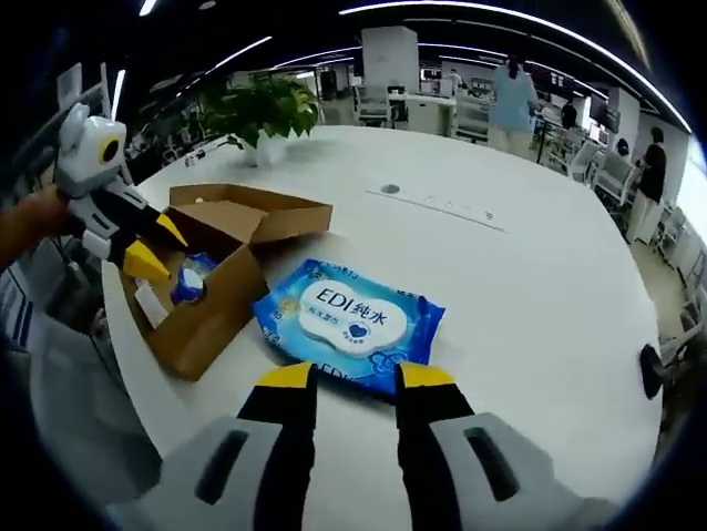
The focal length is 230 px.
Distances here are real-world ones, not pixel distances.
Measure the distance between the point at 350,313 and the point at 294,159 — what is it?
2.068ft

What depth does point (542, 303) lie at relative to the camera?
242mm

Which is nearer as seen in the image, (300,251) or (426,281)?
(426,281)

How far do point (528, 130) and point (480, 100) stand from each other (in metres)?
0.684

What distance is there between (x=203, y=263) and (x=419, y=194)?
1.347 feet

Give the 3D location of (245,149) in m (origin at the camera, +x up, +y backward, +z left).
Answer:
(0.377, -0.634, 0.353)

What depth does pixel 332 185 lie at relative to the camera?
504 millimetres

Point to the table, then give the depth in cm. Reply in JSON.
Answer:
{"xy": [531, 276], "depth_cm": 27.6}

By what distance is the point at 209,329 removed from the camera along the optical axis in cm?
21.1

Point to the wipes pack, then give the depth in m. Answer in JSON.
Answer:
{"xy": [351, 324], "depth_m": 0.209}

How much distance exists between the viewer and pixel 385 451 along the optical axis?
15.6cm

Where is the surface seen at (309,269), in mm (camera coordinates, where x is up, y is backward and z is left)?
(-5, -270, 51)

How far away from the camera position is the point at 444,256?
320mm

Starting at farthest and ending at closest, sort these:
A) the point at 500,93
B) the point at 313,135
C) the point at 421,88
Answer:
the point at 421,88
the point at 500,93
the point at 313,135

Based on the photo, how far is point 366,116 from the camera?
2.775m

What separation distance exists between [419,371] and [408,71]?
5.831m

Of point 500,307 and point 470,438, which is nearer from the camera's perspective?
point 470,438

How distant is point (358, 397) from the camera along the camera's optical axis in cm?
19.6

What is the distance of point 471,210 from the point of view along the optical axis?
40.2 centimetres
